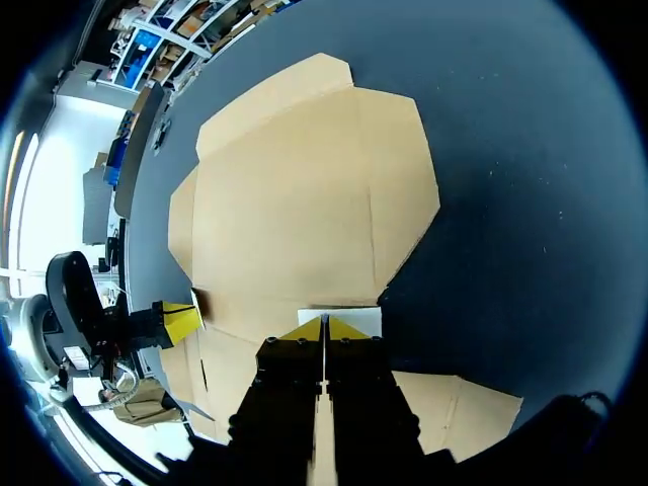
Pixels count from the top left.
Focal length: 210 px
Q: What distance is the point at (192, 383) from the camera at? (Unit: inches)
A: About 8.0 inches
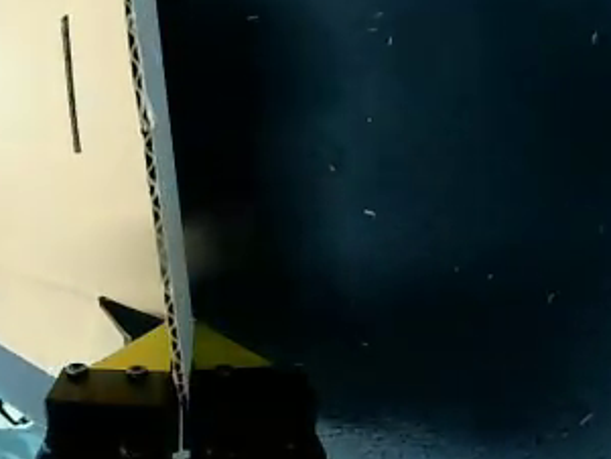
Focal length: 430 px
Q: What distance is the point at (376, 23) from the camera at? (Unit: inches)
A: About 2.9 inches
